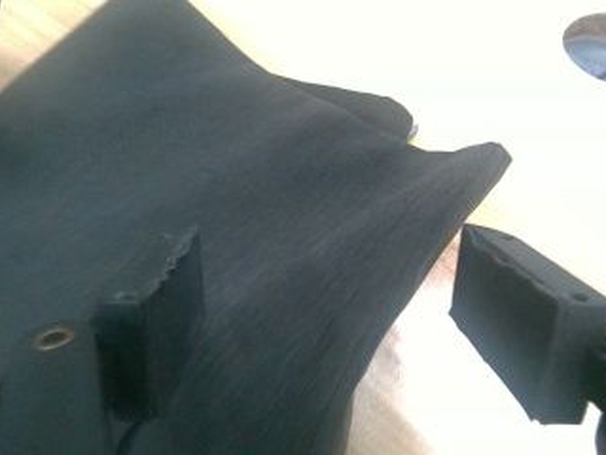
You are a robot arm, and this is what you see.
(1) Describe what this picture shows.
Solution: A piece of dark cloth lies on a brightly lit, wood-toned surface, with two dark gripper fingers reaching in from the lower left and right.
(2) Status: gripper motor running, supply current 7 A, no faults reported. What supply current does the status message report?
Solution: 7 A
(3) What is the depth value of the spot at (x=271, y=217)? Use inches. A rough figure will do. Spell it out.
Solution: Six inches
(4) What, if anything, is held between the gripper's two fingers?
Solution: Nothing appears to be gripped, though dark cloth lies between the open fingers.
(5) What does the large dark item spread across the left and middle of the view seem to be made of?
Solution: It seems to be made of woven fabric.
